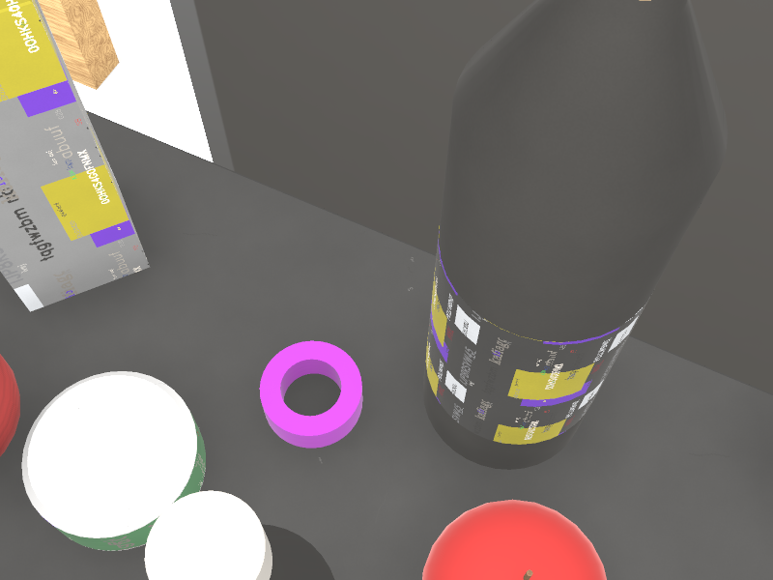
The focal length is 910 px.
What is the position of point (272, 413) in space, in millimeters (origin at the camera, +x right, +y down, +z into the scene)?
(-59, 64, 469)

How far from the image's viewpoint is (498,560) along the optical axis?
378 millimetres

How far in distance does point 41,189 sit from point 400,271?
0.661ft

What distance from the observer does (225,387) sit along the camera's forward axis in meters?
0.50

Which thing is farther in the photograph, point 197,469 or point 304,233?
point 304,233

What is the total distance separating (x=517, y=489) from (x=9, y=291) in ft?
1.01

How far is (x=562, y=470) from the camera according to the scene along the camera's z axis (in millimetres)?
475

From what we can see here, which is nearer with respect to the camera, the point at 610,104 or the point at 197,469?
the point at 610,104

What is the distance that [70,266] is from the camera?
49.8 cm

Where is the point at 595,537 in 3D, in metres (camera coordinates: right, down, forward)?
(0.105, 0.125, 0.458)

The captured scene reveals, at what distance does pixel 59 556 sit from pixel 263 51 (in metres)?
0.50

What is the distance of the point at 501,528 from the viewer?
1.275 ft

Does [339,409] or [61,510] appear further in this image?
[339,409]

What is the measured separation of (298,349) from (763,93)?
13.95 inches

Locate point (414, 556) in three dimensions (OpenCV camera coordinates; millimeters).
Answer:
(14, 133, 453)

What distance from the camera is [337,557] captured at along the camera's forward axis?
17.83 inches

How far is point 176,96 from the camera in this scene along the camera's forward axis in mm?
1399

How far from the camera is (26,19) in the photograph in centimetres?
35.7

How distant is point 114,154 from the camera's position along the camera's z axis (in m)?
0.57

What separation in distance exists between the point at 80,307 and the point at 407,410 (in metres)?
0.20

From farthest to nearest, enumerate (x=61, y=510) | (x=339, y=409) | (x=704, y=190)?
1. (x=339, y=409)
2. (x=61, y=510)
3. (x=704, y=190)

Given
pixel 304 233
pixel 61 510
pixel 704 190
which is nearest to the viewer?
pixel 704 190

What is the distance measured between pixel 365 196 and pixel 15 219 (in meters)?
0.51
